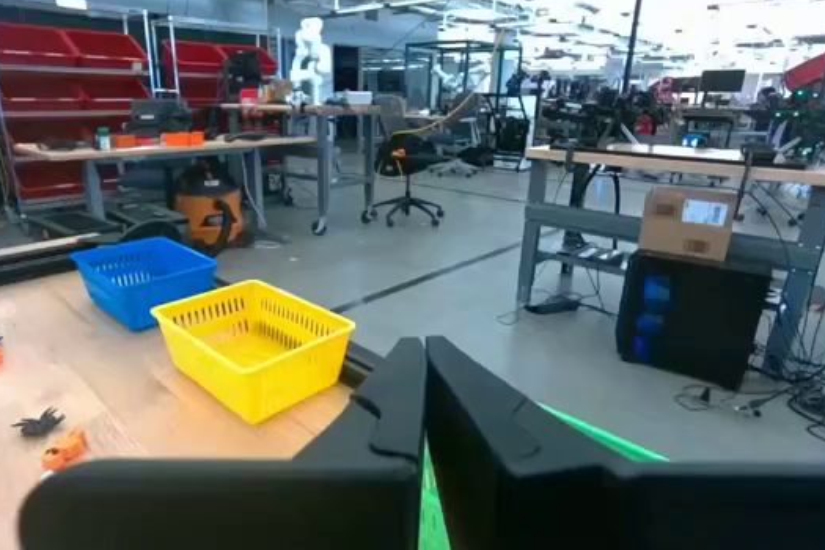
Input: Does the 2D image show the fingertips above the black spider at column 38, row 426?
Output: yes
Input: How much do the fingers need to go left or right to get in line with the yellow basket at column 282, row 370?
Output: 7.8cm to the left
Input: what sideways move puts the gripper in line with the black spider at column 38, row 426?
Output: 23.1cm to the left
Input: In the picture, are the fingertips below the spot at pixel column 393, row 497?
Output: no
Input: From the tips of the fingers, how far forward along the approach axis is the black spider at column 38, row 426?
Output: 17.9cm
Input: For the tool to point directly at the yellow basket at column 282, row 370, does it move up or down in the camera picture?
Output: down
